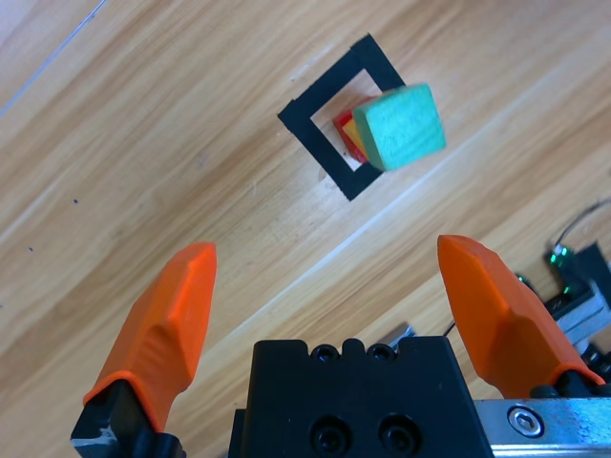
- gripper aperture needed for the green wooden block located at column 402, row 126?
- 4.5cm
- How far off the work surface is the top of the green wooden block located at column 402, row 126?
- 12.0cm
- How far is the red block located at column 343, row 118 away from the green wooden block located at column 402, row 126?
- 9.1cm
